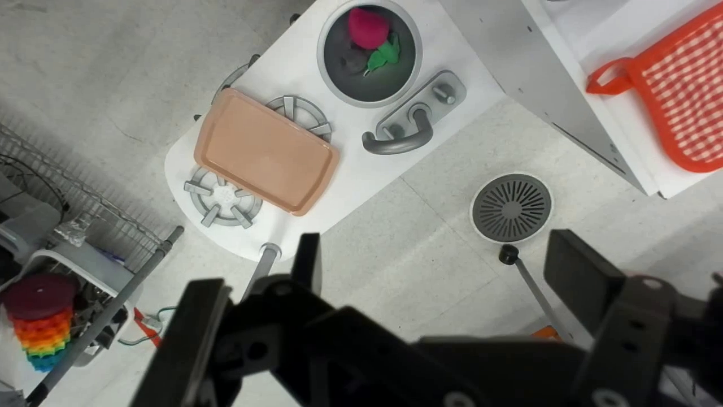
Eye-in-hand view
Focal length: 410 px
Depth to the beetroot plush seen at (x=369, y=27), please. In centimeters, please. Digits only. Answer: 62
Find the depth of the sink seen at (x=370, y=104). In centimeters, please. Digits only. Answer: 67
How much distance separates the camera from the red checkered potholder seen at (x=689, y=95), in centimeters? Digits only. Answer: 28
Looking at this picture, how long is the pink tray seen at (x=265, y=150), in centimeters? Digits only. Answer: 23
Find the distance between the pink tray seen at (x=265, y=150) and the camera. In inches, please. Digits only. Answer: 27
